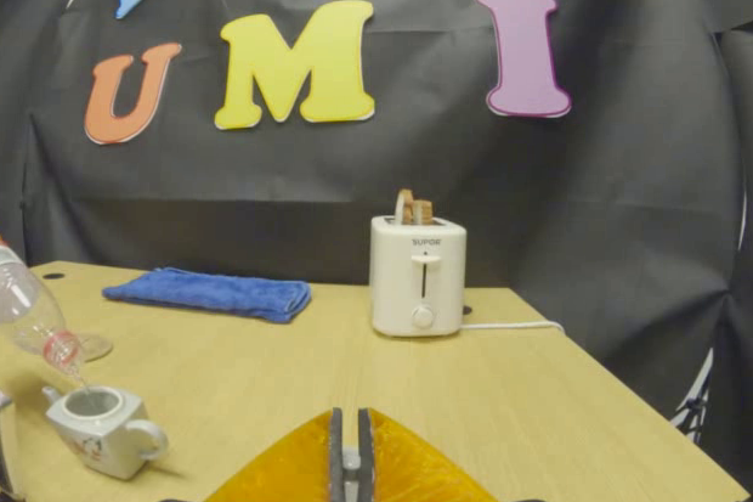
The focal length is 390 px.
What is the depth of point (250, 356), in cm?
43.6
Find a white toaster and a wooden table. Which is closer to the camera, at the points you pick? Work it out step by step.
White toaster: at (419, 275), depth ≈ 49.4 cm
Wooden table: at (547, 426), depth ≈ 26.9 cm
Comparison: 26.9 < 49.4
Closer to the camera: wooden table
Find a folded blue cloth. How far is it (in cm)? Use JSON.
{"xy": [213, 294], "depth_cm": 60.9}
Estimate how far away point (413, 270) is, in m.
0.493
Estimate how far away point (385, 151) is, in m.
0.707
